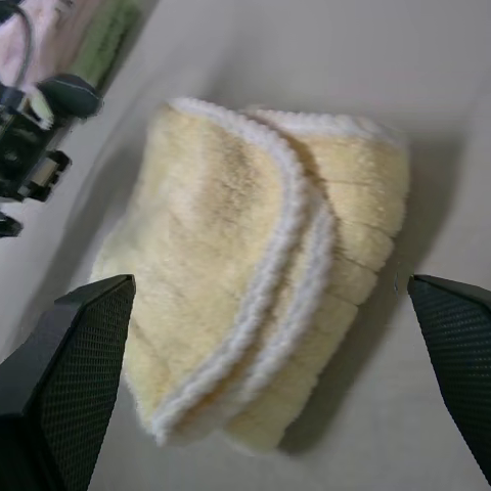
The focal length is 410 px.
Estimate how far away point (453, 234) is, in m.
0.122
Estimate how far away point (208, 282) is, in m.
0.162
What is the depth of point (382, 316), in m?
0.126
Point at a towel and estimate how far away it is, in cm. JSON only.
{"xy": [224, 189], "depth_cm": 17.8}
